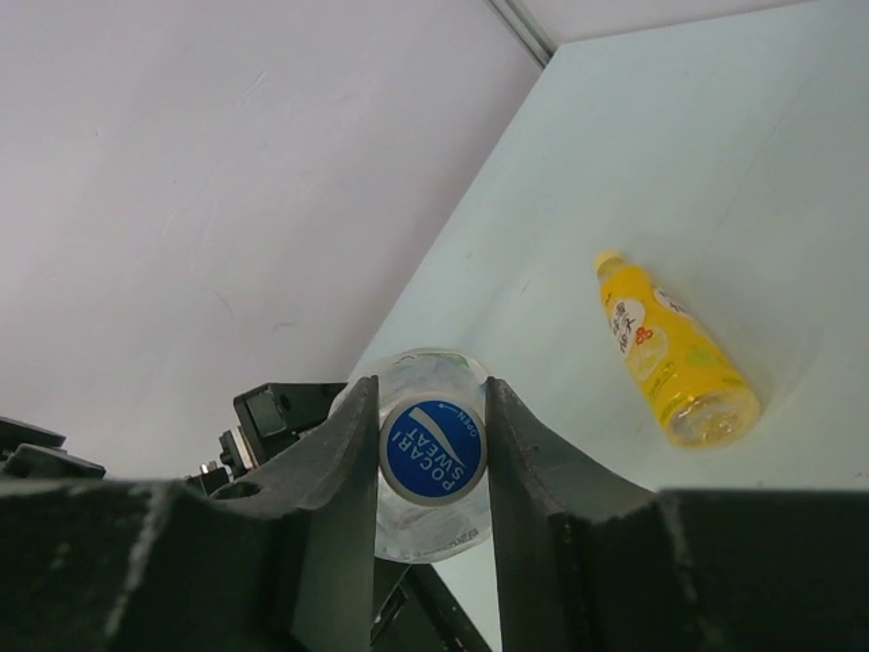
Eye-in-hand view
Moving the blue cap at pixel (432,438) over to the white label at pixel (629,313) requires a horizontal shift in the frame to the right.
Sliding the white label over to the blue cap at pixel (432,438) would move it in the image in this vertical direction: down.
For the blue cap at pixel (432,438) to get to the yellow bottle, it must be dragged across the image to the right.
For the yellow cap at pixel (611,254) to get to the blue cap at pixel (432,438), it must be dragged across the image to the left.
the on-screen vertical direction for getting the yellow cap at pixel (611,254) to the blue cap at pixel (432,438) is down
